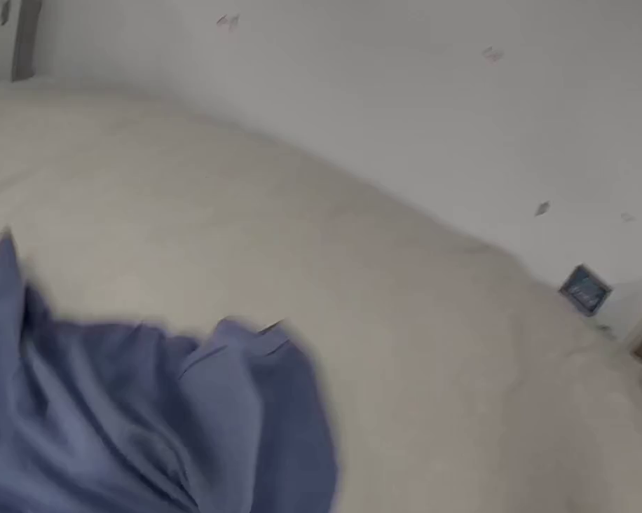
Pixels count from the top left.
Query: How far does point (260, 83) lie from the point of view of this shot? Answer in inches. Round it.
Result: ~40 in
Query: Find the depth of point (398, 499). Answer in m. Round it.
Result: ~0.27 m
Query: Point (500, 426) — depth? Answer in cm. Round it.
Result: ~42 cm
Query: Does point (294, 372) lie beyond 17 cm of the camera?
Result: Yes
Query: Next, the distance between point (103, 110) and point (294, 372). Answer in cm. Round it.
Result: ~75 cm
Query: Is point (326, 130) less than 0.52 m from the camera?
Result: No
